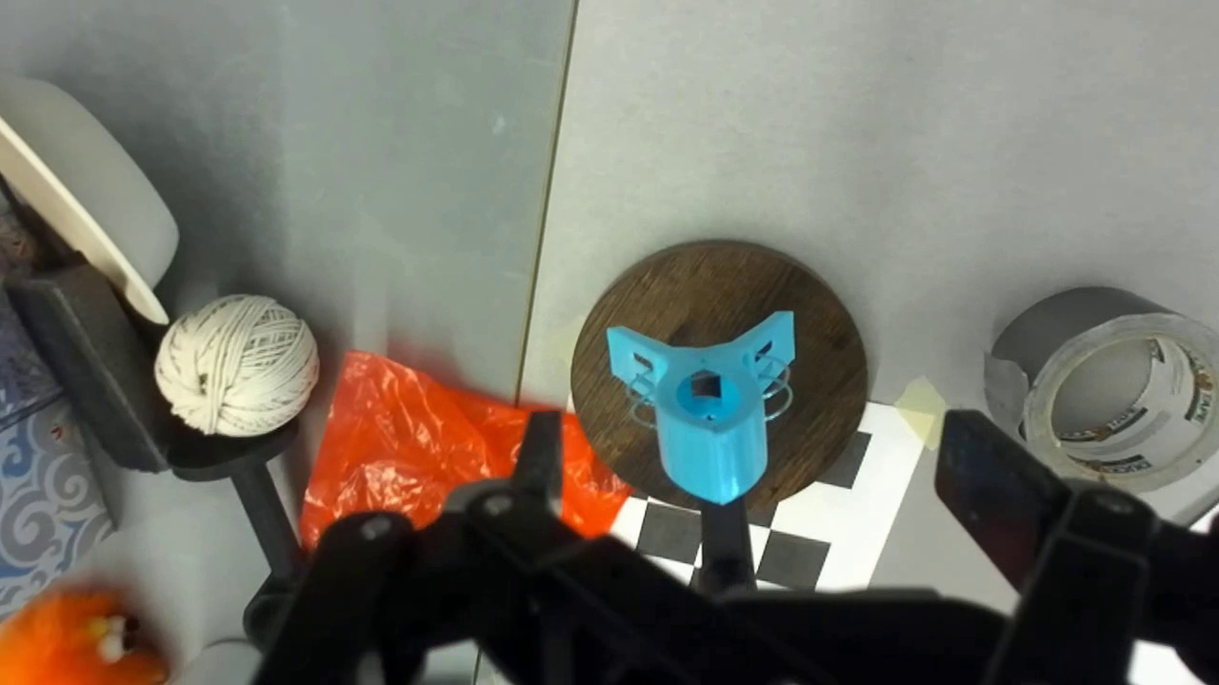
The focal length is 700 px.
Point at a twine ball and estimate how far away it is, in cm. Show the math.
Pixel: (239, 348)
Edge pixels: (207, 305), (270, 431)
Apparent span = sqrt((270 - 207)**2 + (431 - 305)**2) = 141 px
True span ~ 7.5 cm
Depth = focal length * true span / apparent span = 700 * 7.5 / 141 = 37.2 cm
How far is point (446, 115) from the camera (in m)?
0.37
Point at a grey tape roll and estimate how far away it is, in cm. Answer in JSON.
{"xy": [1140, 448], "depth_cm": 37.1}
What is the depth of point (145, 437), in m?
0.41
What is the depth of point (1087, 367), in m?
0.39
